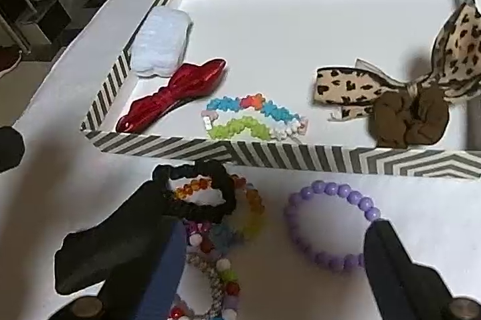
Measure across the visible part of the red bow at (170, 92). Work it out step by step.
True size ≈ 10.4 cm
Edges: (118, 121), (226, 63)
Apparent size = sqrt((226 - 118)^2 + (121 - 63)^2) = 123 px
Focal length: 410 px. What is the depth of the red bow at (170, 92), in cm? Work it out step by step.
Distance from the camera = focal length * true size / apparent size = 410 * 10.4 / 123 = 34.7 cm
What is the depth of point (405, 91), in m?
0.279
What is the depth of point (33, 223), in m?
0.335
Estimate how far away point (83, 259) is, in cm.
26.2
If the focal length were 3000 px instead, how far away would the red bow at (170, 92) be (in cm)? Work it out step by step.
Distance from the camera = focal length * true size / apparent size = 3000 * 10.4 / 123 = 253.7 cm
